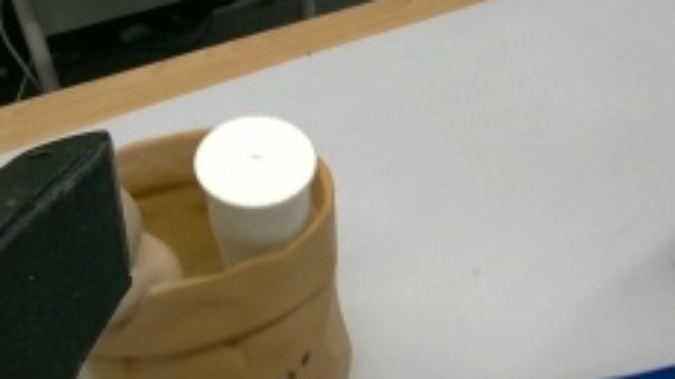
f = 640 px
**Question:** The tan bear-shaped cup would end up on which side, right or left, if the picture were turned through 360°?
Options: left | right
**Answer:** left

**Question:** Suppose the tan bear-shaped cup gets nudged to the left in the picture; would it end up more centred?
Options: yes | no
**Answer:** no

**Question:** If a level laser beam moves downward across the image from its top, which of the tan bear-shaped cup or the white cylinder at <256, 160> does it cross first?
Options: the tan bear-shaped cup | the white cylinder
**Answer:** the white cylinder

